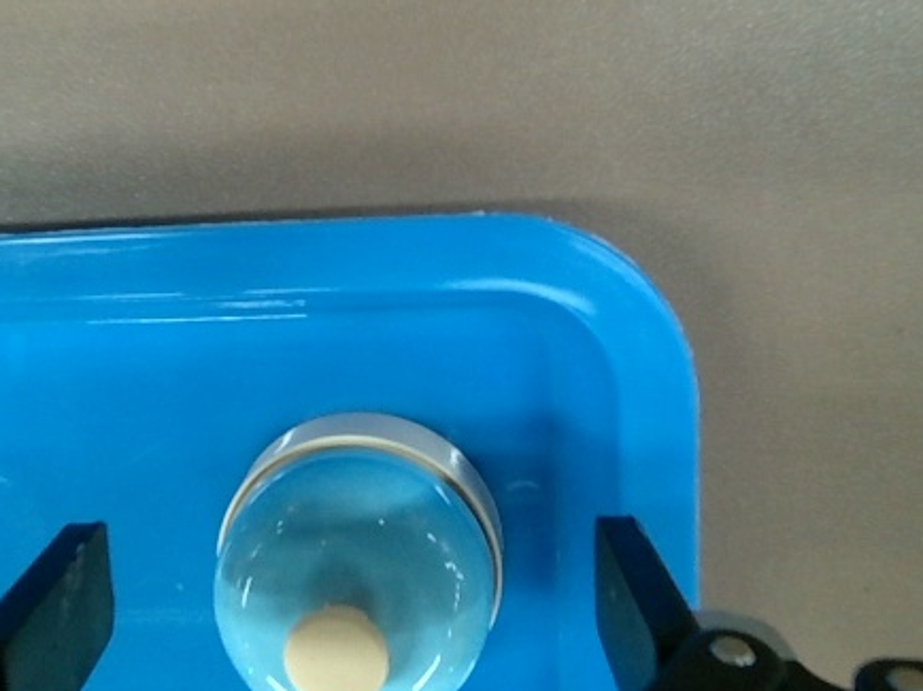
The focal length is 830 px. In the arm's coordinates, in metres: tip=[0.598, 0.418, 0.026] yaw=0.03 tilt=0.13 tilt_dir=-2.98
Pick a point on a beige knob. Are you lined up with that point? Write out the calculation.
Beige knob: pixel (339, 647)
Where the gripper would land: (352, 534)
Gap right in the picture ≈ 0.001 m
Gap up in the picture ≈ -0.009 m
Picture right, in the arm's axes = (cos(yaw), sin(yaw)) = (cos(0.03), sin(0.03)) = (1.000, 0.030)
Picture up, in the arm's axes = (-sin(yaw), cos(yaw)) = (-0.030, 1.000)
Move = gap right * picture right + gap up * picture up = 0.001 * (1.000, 0.030) + (-0.009) * (-0.030, 1.000) = (0.001, -0.009) m
New position = tip + move = (0.598, 0.418) + (0.001, -0.009) = (0.599, 0.409) m
Length of the move = sqrt(0.001^2 + (-0.009)^2) = 0.009 m
Lined up (within 0.02 m)? 0.009 < 0.02, so yes
